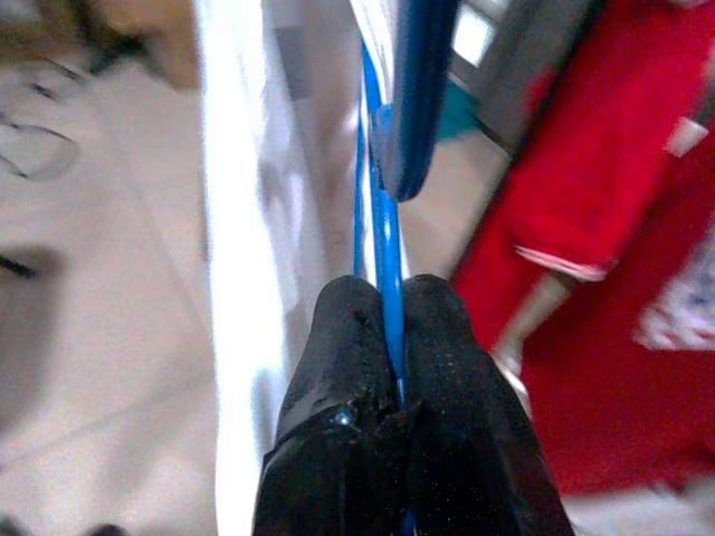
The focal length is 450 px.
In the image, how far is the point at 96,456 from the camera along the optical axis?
2.522 feet

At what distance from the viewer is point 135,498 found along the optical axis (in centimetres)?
73.6

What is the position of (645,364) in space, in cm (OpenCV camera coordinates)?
(31.1, 11.0, 48.4)

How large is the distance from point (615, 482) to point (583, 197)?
0.354 metres

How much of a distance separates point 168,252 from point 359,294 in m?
1.022

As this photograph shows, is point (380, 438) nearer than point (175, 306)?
Yes

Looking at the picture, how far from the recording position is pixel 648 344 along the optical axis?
485 millimetres

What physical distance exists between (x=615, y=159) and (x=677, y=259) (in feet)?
0.638

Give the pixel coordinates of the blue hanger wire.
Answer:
(388, 240)

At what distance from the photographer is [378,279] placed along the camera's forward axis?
8.6 cm

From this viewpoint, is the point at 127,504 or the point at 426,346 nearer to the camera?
the point at 426,346

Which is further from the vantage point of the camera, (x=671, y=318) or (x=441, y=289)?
(x=671, y=318)

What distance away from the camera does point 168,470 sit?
768mm

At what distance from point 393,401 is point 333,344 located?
0.49 inches

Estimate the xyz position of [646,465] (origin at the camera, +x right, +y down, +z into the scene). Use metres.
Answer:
(0.299, 0.208, 0.463)

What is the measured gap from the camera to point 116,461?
76.6 centimetres

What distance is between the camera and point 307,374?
67 millimetres

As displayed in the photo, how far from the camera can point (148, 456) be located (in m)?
0.779
